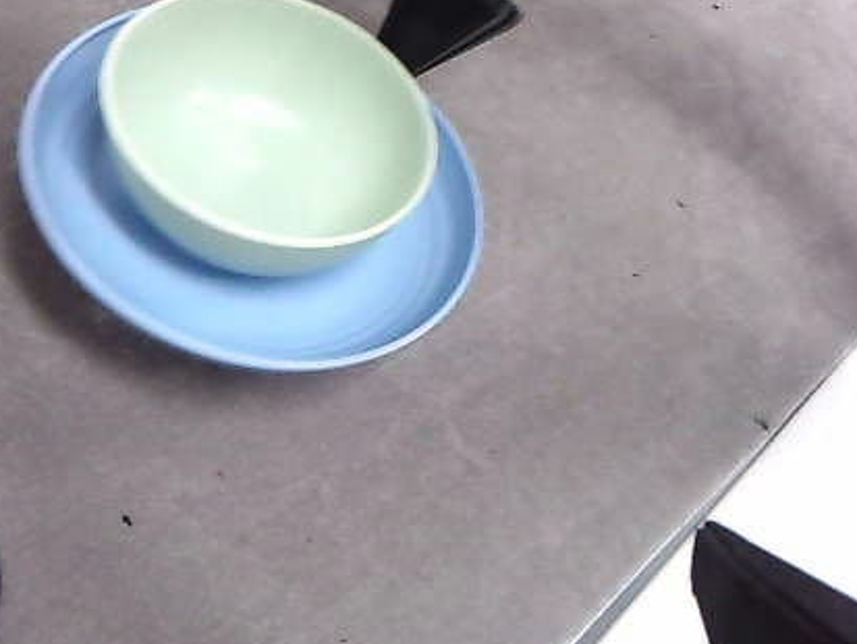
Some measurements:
The left/right gap between the gripper fingers and the green bowl near (x=268, y=125) measures 1.7 inches left.
The green bowl near (x=268, y=125) lies ahead of the gripper tips, along the gripper axis, by 14.8 inches.
From the end effector fingertips to the blue plate near (x=355, y=291) it is 13.1 inches.
